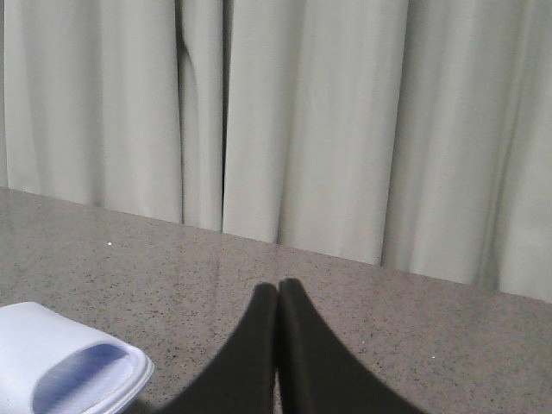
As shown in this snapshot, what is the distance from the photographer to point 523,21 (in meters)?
0.551

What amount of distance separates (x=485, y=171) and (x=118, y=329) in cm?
50.9

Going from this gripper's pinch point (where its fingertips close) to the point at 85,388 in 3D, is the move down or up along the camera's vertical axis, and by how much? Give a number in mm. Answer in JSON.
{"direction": "down", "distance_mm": 79}

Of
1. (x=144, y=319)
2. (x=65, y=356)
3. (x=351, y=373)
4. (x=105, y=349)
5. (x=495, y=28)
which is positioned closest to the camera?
(x=351, y=373)

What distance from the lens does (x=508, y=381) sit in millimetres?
421

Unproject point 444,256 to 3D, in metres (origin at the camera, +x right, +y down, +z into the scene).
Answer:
(0.244, 0.086, 0.627)

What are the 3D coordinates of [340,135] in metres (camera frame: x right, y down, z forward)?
(0.092, -0.094, 0.635)

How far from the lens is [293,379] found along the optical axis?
0.236 ft

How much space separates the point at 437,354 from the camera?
45.3 centimetres

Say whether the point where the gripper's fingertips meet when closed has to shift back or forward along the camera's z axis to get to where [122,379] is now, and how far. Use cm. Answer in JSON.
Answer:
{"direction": "forward", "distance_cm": 14.1}

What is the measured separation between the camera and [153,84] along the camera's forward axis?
676mm

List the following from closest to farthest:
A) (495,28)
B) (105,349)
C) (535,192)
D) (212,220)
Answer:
(105,349) < (495,28) < (535,192) < (212,220)

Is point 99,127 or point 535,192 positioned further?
point 99,127

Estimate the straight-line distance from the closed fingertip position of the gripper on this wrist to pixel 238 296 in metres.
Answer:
0.417

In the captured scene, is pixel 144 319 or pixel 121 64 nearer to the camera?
pixel 144 319

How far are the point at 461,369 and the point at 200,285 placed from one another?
0.309m

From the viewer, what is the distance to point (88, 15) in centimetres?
70.2

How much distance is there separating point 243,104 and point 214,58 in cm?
8.2

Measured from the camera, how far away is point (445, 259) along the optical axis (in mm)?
628

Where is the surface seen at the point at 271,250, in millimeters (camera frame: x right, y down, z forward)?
(-13, 82, 659)

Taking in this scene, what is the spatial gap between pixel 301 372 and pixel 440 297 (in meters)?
0.554

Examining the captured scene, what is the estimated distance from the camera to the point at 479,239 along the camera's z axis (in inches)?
24.38

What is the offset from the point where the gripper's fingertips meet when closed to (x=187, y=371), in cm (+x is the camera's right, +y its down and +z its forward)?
(-8.4, 12.6, 27.1)

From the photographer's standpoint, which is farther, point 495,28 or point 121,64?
point 121,64

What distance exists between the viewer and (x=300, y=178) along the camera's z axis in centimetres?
68.3

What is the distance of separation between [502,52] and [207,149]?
0.438 m

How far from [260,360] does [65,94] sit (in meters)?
0.769
